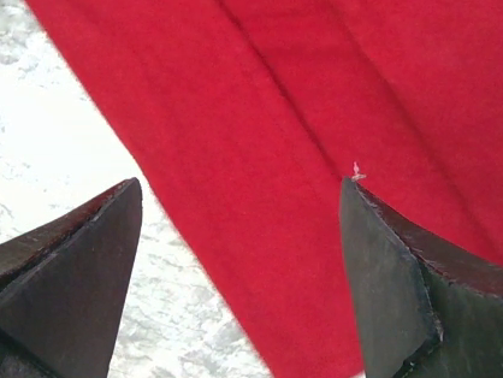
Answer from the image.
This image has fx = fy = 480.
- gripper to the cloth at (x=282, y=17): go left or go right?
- right
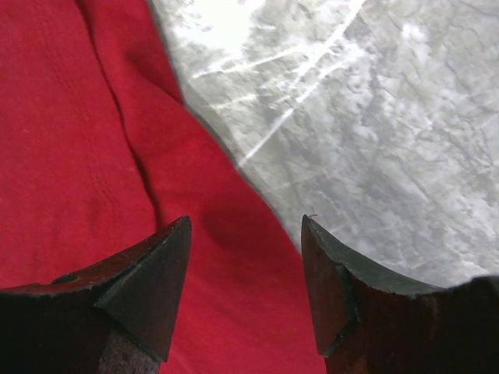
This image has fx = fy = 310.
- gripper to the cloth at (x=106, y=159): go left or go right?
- left
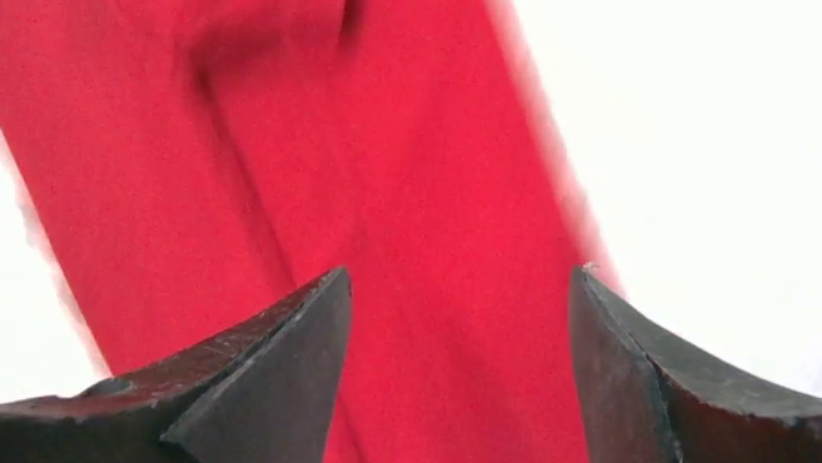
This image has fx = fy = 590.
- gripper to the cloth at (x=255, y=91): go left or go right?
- left
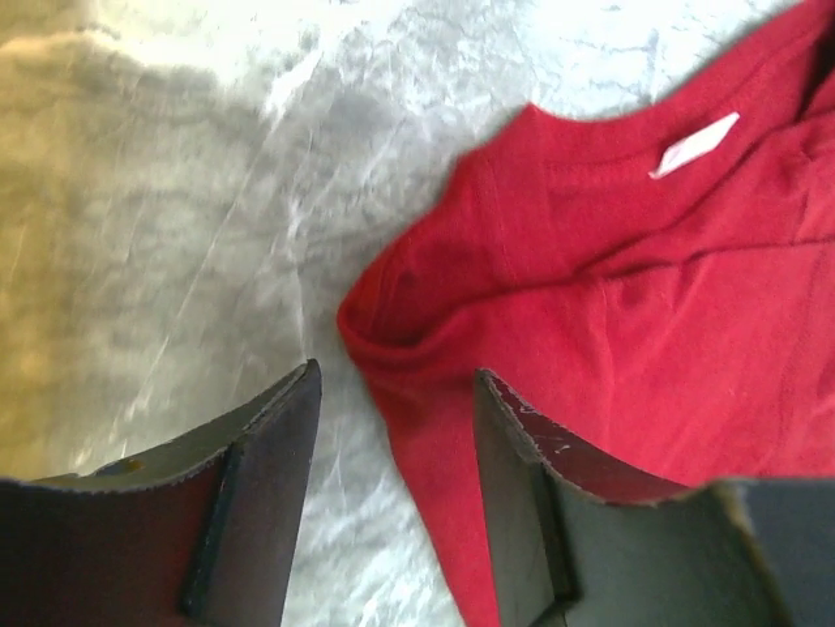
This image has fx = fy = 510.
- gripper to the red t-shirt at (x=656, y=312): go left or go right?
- right
